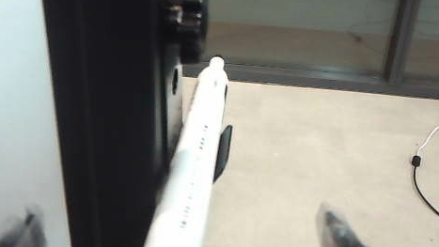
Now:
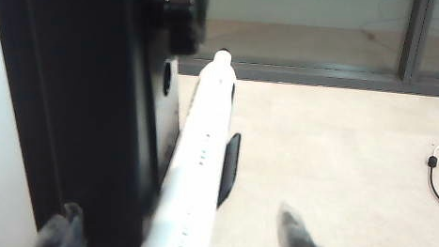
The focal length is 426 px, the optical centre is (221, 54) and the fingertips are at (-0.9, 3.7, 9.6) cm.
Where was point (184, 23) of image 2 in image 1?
[191, 40]
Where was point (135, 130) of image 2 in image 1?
[153, 120]
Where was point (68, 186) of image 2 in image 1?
[98, 163]
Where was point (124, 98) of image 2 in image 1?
[148, 95]
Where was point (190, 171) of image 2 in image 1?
[192, 152]
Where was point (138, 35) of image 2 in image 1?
[158, 48]
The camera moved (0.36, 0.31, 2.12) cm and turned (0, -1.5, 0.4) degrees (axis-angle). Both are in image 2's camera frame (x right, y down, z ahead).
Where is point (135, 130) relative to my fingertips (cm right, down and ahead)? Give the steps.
Match in image 1: (153, 120)
Lens distortion: small
Corrected for the turn = (153, 120) rotated by (0, 1.5, -0.4) degrees = (165, 120)
Disparity in x = 165 - 135 = 30 px
Pixels from centre = 165 - 221 = -56 px
Depth = (focal length * move right - pixels from centre * move ahead) / disparity = (426 * 0.36 - (-56) * 2.12) / 30 = (153.36 - (-118.72)) / 30 = 272.08 / 30 = 9.1 cm
Right of the camera = (x - centre x) * depth / focal length = (135 - 221) * 9.1 / 426 = -1.8 cm
Down from the camera = (y - centre y) * depth / focal length = (130 - 54) * 9.1 / 426 = 1.6 cm
From the fingertips = (right, down, depth) - fingertips = (-1.8, 1.6, 9.1) - (-0.9, 3.7, 9.6) = (-0.9, -2.1, -0.5) cm
Between the fingers? no
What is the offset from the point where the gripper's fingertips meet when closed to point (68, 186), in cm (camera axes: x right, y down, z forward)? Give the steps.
Match in image 1: (98, 163)
Lens distortion: small
Corrected for the turn = (98, 163) rotated by (0, 1.5, -0.4) degrees = (111, 163)
Disparity in x = 111 - 68 = 43 px
Pixels from centre = 111 - 221 = -110 px
Depth = (focal length * move right - pixels from centre * move ahead) / disparity = (426 * 0.36 - (-110) * 2.12) / 43 = (153.36 - (-233.2)) / 43 = 386.56 / 43 = 9.0 cm
Right of the camera = (x - centre x) * depth / focal length = (68 - 221) * 9.0 / 426 = -3.2 cm
Down from the camera = (y - centre y) * depth / focal length = (186 - 54) * 9.0 / 426 = 2.8 cm
From the fingertips = (right, down, depth) - fingertips = (-3.2, 2.8, 9.0) - (-0.9, 3.7, 9.6) = (-2.3, -0.9, -0.6) cm
Between the fingers? maybe
